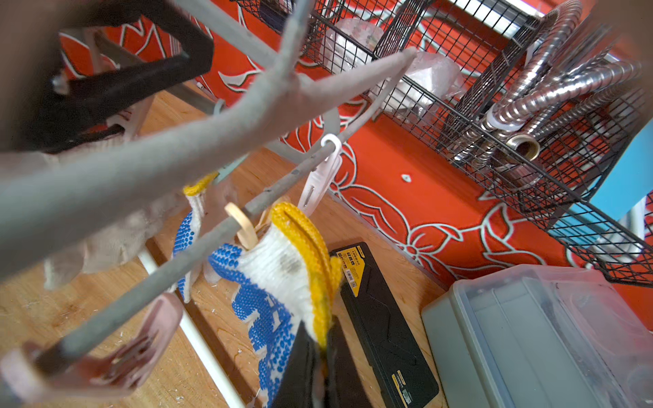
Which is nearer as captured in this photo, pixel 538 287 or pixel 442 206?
pixel 538 287

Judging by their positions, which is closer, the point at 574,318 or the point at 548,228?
the point at 548,228

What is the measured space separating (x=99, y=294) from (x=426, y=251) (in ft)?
1.872

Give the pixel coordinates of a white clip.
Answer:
(322,177)

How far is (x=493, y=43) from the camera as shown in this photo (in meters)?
0.311

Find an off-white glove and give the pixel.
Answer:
(106, 240)

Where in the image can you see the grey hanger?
[196, 252]

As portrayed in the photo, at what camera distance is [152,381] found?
0.268 meters

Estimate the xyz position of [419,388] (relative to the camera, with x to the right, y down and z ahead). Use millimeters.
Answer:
(150, 266, 343)

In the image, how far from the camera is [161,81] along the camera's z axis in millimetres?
110

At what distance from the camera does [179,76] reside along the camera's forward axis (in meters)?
0.118

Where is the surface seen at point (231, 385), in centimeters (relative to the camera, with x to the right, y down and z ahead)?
(-11.1, 21.9, 28.7)

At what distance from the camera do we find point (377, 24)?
36.3cm

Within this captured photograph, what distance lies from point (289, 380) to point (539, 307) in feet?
1.217

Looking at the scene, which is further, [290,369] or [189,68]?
[189,68]

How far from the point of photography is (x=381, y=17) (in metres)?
0.358

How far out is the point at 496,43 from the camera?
30.7cm

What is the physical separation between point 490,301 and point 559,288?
77mm

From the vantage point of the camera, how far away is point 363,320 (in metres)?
0.374

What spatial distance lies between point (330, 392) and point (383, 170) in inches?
17.65
